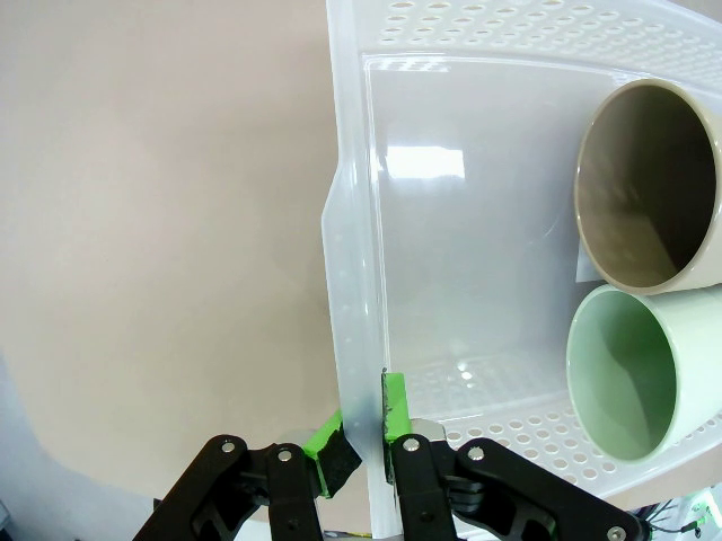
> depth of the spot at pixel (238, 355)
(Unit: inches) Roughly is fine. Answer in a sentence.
The range from the camera to the spot at pixel (238, 355) is 10 in.
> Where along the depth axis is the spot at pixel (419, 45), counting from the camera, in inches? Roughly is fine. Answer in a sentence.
The spot at pixel (419, 45) is at a depth of 7 in.
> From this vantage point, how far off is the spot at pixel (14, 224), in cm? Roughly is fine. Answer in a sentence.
The spot at pixel (14, 224) lies at roughly 25 cm from the camera.
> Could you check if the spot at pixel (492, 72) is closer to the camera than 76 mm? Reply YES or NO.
NO.
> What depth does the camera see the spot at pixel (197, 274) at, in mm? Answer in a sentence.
Seen from the camera, the spot at pixel (197, 274) lies at a depth of 249 mm.
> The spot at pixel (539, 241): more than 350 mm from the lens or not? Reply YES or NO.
NO.
